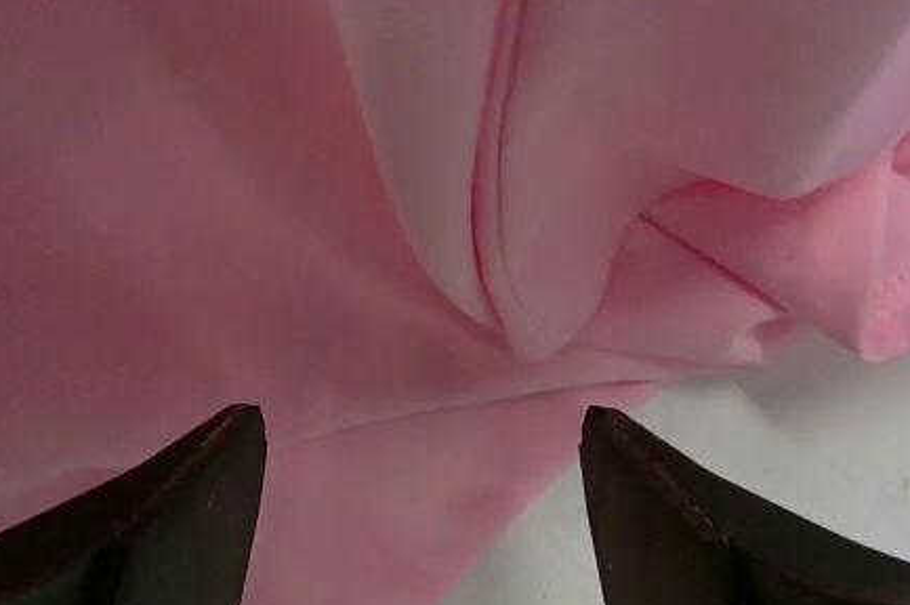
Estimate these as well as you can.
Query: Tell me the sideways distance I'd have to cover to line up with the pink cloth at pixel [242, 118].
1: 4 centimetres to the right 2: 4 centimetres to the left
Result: 2
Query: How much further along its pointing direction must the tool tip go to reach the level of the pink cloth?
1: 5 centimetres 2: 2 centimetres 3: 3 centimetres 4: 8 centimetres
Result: 4
